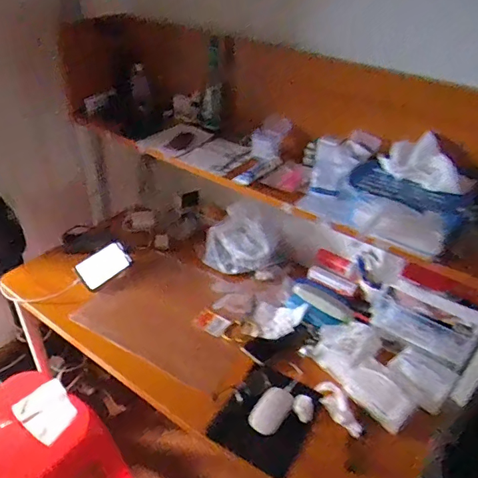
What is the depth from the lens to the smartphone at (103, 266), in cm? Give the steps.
Opposite edges: (80, 280), (124, 250)
Actual size parallel to the image plane ~ 15.0 cm
Size in pixels = sqrt((124 - 80)**2 + (280 - 250)**2) = 53 px
Focal length ~ 440 px
Depth = focal length * actual size / size in pixels = 440 * 15.0 / 53 = 124.5 cm
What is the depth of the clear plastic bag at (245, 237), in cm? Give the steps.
Opposite edges: (205, 241), (279, 241)
Actual size parallel to the image plane ~ 20.9 cm
Size in pixels = 279 - 205 = 74 px
Depth = focal length * actual size / size in pixels = 440 * 20.9 / 74 = 124.3 cm
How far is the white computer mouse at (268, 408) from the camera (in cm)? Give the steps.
Opposite edges: (287, 387), (255, 431)
Actual size parallel to the image plane ~ 11.4 cm
Size in pixels = sqrt((287 - 255)**2 + (431 - 387)**2) = 54 px
Depth = focal length * actual size / size in pixels = 440 * 11.4 / 54 = 92.9 cm
